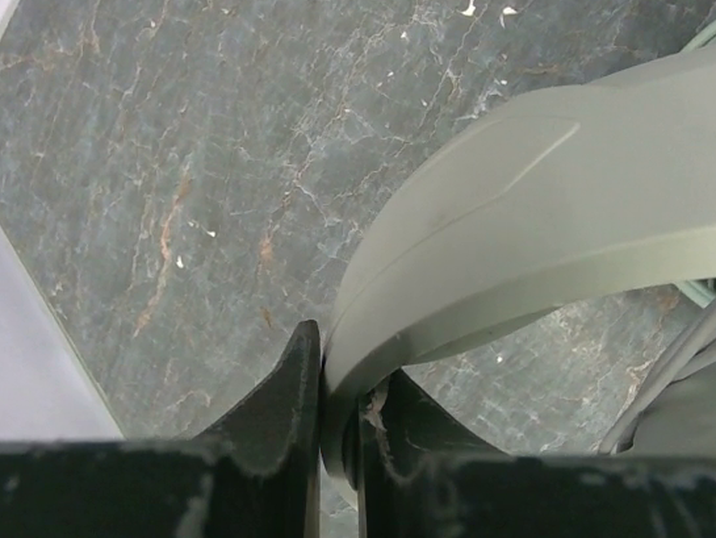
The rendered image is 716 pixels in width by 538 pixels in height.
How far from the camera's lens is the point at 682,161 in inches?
2.69

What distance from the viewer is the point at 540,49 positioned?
34.4 centimetres

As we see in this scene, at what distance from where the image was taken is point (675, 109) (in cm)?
7.2

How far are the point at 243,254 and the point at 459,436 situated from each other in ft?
1.336

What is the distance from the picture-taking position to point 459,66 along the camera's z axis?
0.368m

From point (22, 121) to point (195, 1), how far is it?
25.4 centimetres

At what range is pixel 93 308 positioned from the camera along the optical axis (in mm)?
569

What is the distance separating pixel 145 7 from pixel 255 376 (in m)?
0.331

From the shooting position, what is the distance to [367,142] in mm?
405

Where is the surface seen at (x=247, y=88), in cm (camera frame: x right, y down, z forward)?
(-8.7, -14.2, 44.5)

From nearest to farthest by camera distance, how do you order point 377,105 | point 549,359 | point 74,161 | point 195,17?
1. point 549,359
2. point 377,105
3. point 195,17
4. point 74,161

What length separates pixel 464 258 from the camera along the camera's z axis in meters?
0.080

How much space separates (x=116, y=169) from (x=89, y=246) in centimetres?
8.8

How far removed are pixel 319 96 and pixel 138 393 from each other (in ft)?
1.128

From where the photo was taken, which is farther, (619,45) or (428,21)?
(428,21)

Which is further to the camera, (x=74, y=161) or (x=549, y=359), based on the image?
(x=74, y=161)

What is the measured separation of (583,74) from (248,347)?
0.326 meters

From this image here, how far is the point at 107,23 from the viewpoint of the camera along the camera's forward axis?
1.650 ft

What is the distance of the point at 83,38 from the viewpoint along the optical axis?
51.9 cm

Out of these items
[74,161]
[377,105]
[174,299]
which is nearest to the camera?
[377,105]

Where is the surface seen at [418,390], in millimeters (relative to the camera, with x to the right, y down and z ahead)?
(11, 21, 100)

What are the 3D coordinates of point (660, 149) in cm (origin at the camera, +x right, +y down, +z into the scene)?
(3.7, -1.5, 7.0)

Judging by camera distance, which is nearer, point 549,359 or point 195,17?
point 549,359
